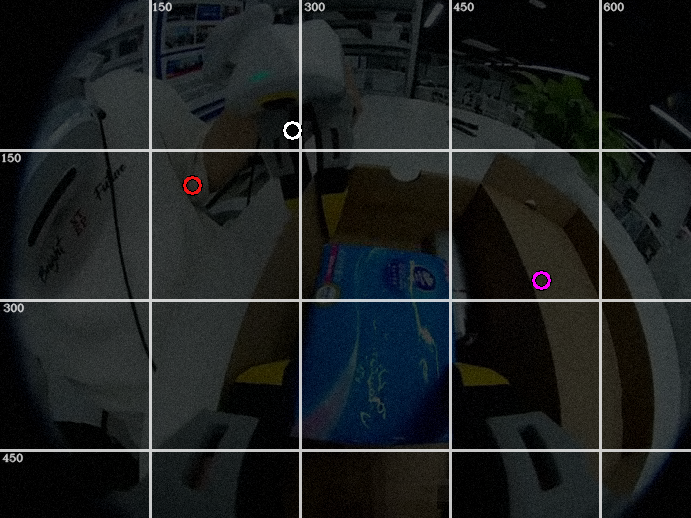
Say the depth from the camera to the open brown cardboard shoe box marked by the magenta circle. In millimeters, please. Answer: Approx. 116 millimetres
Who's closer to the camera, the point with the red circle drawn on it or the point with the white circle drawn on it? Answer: The point with the white circle drawn on it
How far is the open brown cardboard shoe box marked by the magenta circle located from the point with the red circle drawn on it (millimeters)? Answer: Approx. 403 millimetres
